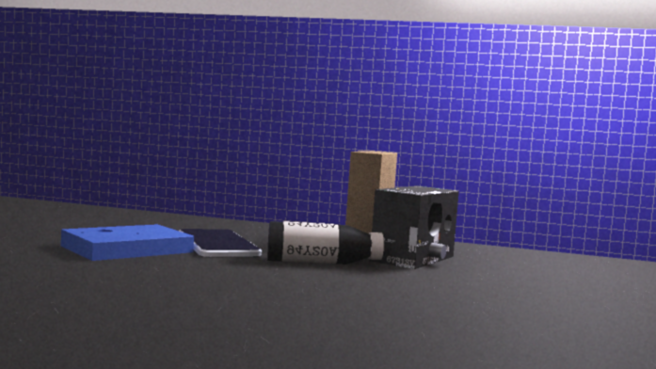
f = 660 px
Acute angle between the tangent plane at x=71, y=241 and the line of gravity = 0 deg
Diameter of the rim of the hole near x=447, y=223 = 2.3 cm
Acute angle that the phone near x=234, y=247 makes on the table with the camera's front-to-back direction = 23 deg
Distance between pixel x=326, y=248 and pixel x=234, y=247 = 10.9 cm
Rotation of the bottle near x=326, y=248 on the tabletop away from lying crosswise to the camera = 6 deg
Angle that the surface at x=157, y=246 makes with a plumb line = 0 deg
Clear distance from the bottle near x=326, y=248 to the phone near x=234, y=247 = 0.8 cm
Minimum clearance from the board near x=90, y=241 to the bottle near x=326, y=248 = 8.2 cm
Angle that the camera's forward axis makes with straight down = 85 deg
